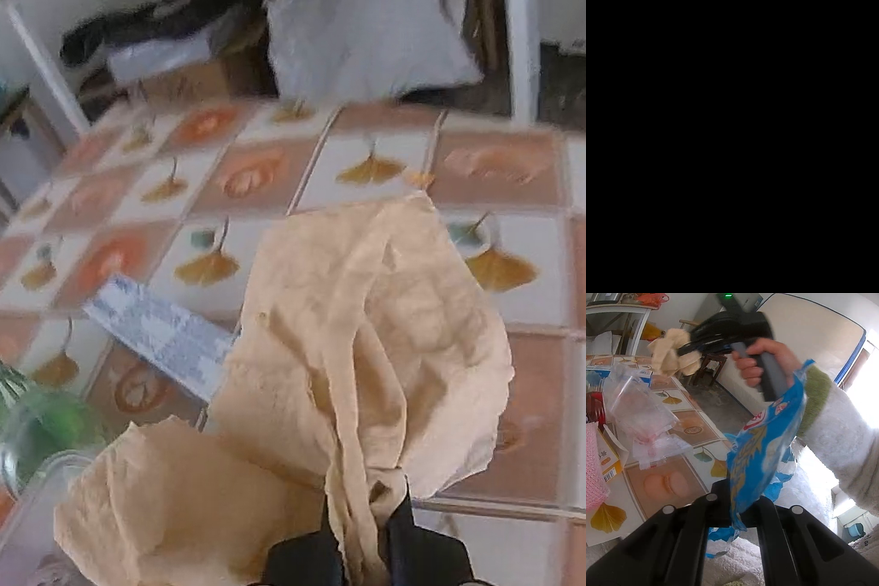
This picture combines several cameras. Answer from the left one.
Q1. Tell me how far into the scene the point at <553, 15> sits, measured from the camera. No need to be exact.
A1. about 129 centimetres

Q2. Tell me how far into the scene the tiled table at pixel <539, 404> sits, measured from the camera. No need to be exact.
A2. about 23 centimetres

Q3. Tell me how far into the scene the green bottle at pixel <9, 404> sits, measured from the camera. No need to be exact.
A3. about 26 centimetres

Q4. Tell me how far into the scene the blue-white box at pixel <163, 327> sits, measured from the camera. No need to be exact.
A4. about 28 centimetres

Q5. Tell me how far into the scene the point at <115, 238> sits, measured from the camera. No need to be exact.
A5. about 45 centimetres

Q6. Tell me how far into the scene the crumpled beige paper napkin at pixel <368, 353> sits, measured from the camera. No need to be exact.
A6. about 10 centimetres

